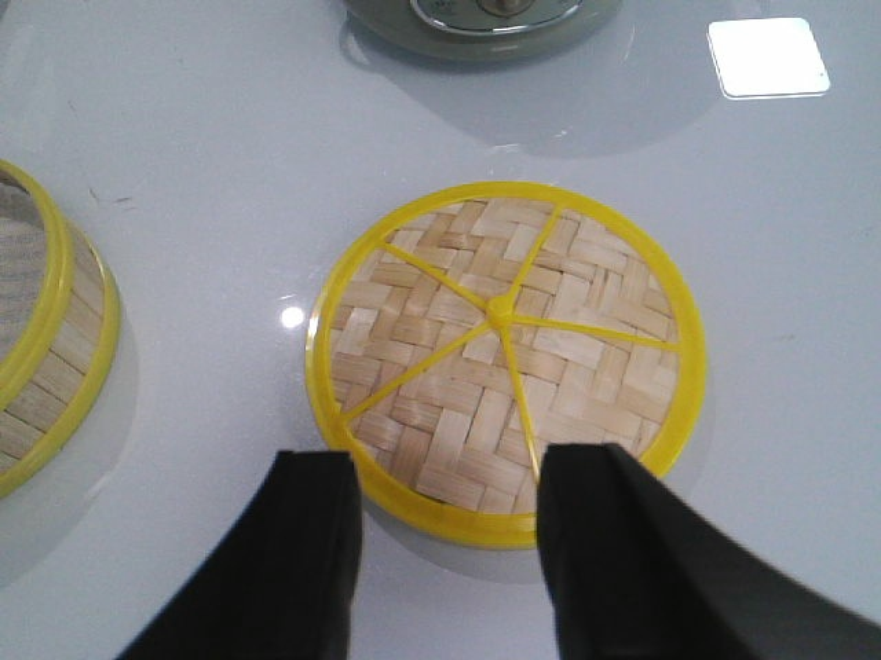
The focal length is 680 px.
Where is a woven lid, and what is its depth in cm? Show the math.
Pixel: (503, 322)
Edge pixels: (336, 446), (671, 264)
Span in pixels = √((671 - 336)² + (446 - 264)²) = 381 px
Actual span ≈ 21.7 cm
Depth = focal length × actual span / span in pixels = 680 × 21.7 / 381 = 38.7 cm
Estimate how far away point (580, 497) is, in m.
0.094
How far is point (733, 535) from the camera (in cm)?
33.8
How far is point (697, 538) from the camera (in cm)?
7.7
